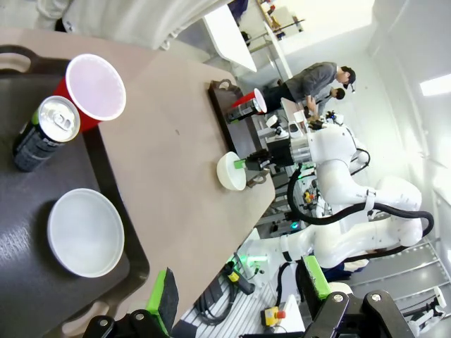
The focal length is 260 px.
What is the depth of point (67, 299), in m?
0.284
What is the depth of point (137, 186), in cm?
47.5
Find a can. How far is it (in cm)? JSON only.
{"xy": [53, 126], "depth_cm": 20.8}
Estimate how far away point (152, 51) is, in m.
0.610
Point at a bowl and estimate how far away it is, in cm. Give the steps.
Pixel: (232, 177)
Endpoints: (223, 156), (238, 190)
Size in the image = sqrt((238 - 223)**2 + (190 - 156)**2) = 37 px
Actual size ~ 11.1 cm
Distance = focal length * actual size / size in the image = 260 * 11.1 / 37 = 78.0 cm
